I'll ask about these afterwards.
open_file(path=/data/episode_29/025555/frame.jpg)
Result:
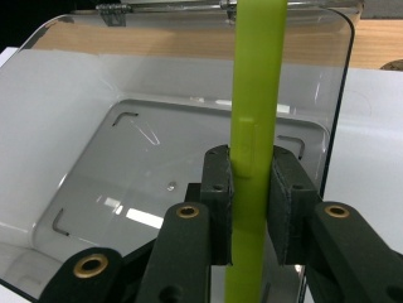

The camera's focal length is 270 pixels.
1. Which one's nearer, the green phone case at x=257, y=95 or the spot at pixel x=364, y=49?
The green phone case at x=257, y=95.
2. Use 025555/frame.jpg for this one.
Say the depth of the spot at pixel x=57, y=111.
About 24.9 cm.
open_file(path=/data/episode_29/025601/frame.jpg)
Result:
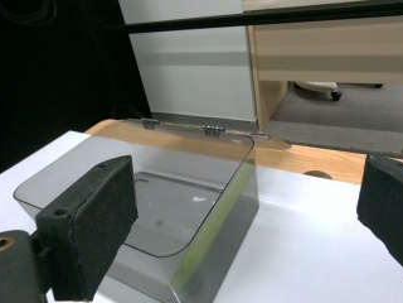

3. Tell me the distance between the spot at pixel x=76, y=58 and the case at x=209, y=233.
About 152.8 cm.
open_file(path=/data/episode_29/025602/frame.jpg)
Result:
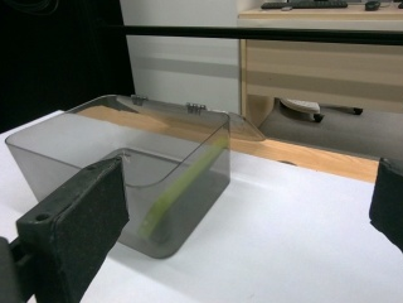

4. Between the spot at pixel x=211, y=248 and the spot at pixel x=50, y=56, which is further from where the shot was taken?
The spot at pixel x=50, y=56.
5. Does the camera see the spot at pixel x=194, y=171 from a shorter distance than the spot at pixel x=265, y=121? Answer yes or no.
Yes.
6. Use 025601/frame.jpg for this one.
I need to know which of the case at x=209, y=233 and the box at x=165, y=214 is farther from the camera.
The box.
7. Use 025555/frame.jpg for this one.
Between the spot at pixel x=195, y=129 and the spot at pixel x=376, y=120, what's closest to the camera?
The spot at pixel x=376, y=120.
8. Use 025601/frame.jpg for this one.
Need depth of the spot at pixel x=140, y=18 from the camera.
About 143.9 cm.
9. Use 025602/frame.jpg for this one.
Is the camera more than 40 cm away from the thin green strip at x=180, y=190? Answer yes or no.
No.
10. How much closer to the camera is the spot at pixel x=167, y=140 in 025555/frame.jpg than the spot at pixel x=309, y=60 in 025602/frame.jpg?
99.2 cm.
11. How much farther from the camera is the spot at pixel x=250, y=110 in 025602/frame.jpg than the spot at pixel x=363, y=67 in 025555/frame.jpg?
136.2 cm.
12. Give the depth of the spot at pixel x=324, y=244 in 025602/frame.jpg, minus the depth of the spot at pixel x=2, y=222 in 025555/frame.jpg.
5.6 cm.
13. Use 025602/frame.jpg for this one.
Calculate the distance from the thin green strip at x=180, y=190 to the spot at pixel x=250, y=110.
About 140.8 cm.
